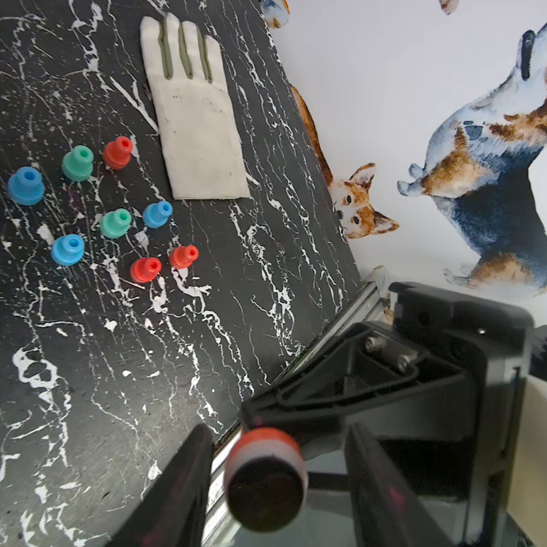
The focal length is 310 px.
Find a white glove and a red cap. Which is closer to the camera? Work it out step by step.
White glove: at (202, 151), depth ~ 43.5 cm
Red cap: at (116, 152), depth ~ 33.1 cm
Comparison: 33.1 < 43.5
Closer: red cap
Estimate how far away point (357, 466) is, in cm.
7.9
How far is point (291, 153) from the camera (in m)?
0.589
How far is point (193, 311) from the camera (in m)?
0.392
